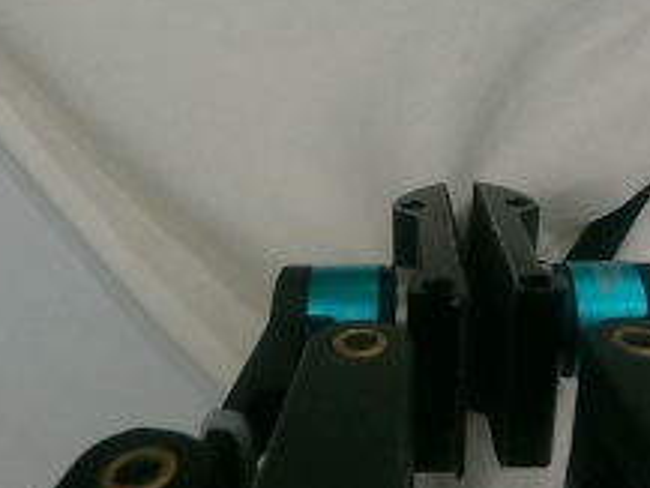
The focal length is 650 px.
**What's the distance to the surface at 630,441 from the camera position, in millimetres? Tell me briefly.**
The distance between the lens and the surface at 630,441 is 59 mm.

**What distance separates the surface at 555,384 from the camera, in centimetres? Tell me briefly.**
The depth of the surface at 555,384 is 7.9 cm.

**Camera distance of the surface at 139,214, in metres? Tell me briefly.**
The distance between the lens and the surface at 139,214 is 0.158 m.

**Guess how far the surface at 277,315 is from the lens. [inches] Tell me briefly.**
In this image, the depth of the surface at 277,315 is roughly 3.4 in.

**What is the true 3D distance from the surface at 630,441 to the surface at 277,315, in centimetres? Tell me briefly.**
Taking depth into account, the surface at 630,441 and the surface at 277,315 are 4.6 cm apart.

